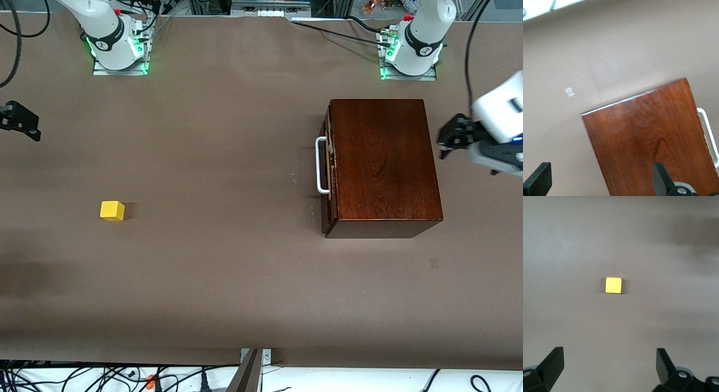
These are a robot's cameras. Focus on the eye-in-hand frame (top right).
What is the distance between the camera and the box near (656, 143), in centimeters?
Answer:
39.9 cm
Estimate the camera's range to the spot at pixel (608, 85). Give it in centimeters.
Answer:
59.7 cm
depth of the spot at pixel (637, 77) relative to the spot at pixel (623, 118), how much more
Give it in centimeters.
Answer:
20.4 cm
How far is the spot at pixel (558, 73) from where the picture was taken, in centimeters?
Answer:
59.0 cm
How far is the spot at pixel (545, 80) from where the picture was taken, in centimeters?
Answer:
58.9 cm
